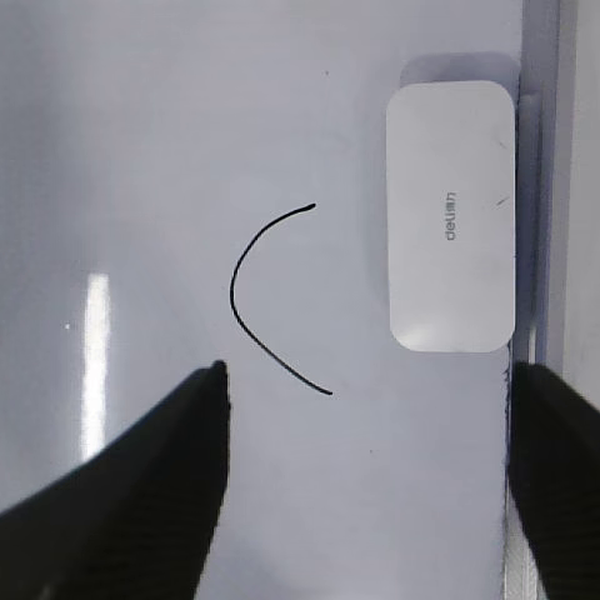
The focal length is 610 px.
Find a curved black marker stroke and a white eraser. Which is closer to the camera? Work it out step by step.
Curved black marker stroke: at (313, 205), depth: about 33.1 cm
White eraser: at (449, 130), depth: about 28.9 cm
Comparison: 28.9 < 33.1
Closer to the camera: white eraser
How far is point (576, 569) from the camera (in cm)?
9.0
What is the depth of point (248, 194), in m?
0.34
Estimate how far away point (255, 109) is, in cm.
33.1
